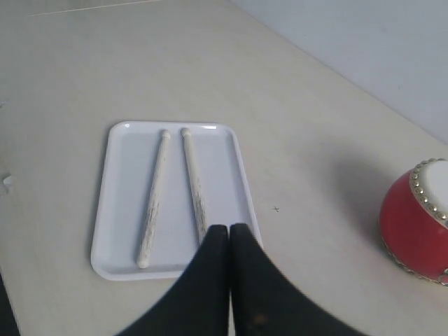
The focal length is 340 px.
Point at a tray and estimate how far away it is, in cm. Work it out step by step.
Pixel: (121, 203)
Opposite edges: (99, 200), (251, 200)
Size in the image = 251 - 99 = 152 px
True size ~ 19.6 cm
Distance from the camera = focal length * true size / size in the image = 340 * 19.6 / 152 = 43.8 cm
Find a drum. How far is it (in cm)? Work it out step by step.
Pixel: (419, 224)
Opposite edges: (413, 168), (413, 273)
Size in the image = 273 - 168 = 105 px
True size ~ 12.4 cm
Distance from the camera = focal length * true size / size in the image = 340 * 12.4 / 105 = 40.2 cm
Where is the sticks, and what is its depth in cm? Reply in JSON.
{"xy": [154, 197], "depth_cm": 45.0}
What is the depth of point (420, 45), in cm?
60.7
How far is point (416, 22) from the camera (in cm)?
59.8
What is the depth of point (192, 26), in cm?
82.7
